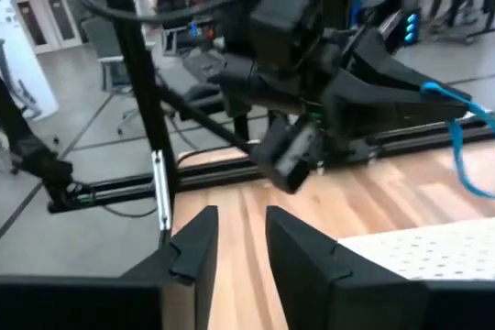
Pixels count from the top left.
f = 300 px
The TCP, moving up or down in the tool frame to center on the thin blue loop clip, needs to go 1.5 inches up.
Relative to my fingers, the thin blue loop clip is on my right.
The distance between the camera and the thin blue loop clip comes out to 7.1 inches.
